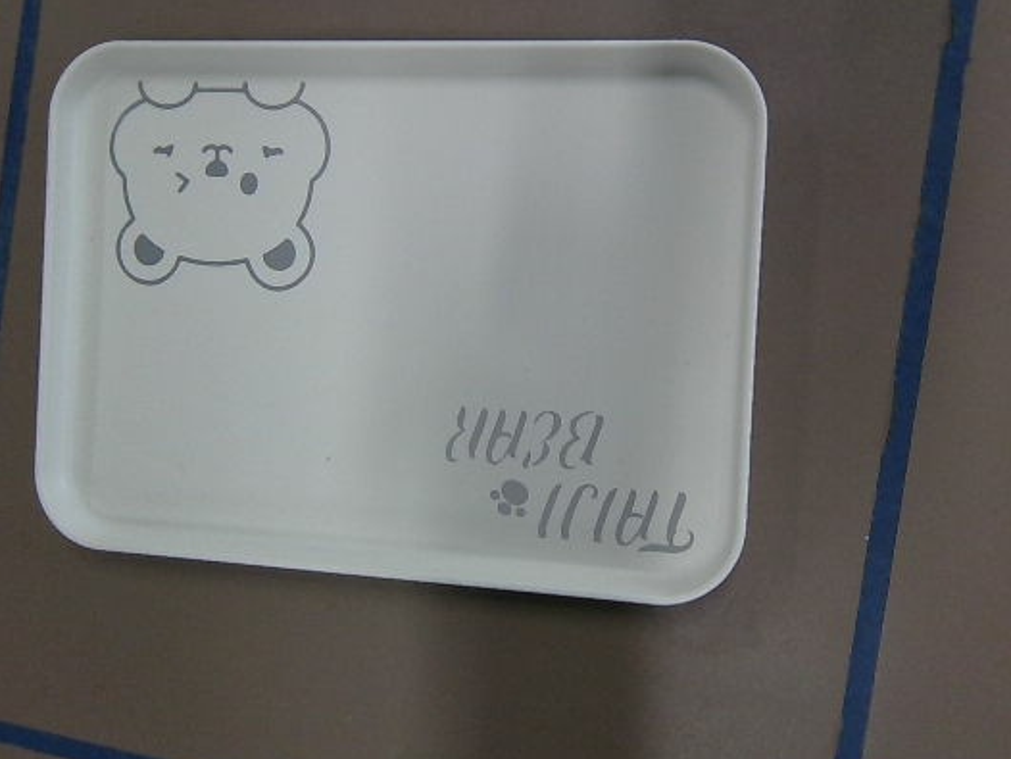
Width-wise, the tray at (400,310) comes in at 0.310 metres.
